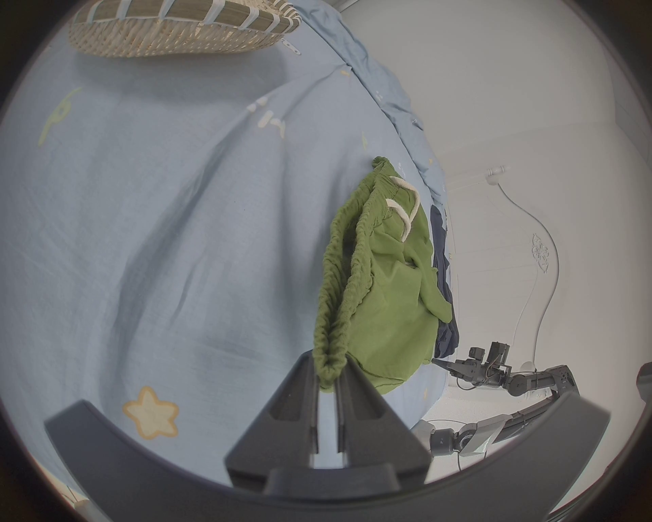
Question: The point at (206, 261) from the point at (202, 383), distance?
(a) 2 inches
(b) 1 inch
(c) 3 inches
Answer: (c)

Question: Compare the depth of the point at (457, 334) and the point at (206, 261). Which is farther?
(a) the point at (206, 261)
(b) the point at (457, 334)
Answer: (b)

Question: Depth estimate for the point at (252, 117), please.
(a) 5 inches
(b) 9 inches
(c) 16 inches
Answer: (a)

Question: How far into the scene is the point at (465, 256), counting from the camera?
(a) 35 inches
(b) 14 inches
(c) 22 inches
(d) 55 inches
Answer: (a)

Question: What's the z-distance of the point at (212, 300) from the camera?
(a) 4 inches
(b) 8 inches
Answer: (a)

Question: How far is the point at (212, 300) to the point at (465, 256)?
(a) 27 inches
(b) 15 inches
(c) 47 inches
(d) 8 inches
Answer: (c)

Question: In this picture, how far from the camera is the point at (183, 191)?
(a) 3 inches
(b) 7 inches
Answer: (a)

